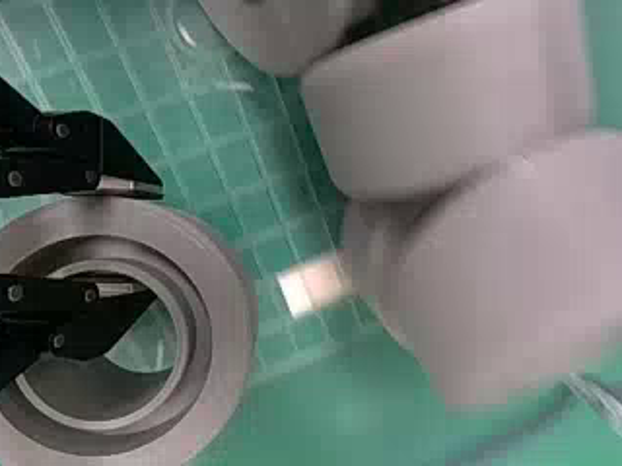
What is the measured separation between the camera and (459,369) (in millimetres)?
114

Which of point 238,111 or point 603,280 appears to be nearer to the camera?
point 603,280

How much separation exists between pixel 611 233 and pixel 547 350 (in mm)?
31

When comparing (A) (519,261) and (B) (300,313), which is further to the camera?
(B) (300,313)

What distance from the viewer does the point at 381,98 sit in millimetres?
124

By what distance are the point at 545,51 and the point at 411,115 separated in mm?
40

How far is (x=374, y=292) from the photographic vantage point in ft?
0.59

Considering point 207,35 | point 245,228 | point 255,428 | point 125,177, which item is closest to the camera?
point 125,177

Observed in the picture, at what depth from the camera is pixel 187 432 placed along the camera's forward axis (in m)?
0.14

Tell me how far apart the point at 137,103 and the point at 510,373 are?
0.604ft

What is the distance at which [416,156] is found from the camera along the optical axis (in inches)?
4.91

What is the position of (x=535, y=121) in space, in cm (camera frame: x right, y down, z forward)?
(6.3, -3.1, 11.5)

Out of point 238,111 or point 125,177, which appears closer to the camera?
point 125,177

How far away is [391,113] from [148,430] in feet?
0.44

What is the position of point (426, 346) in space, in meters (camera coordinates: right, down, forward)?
(0.035, 0.035, 0.127)

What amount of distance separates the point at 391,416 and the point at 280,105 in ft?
0.63

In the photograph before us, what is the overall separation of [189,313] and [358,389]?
0.14 meters

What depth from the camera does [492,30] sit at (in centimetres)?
11.0

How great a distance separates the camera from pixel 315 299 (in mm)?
231

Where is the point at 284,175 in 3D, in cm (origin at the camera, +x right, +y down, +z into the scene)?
(-1.3, -2.9, 21.2)

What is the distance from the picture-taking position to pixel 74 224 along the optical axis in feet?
0.45

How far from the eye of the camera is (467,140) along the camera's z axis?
0.385 ft

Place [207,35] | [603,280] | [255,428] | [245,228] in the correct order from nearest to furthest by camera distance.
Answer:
1. [603,280]
2. [207,35]
3. [245,228]
4. [255,428]
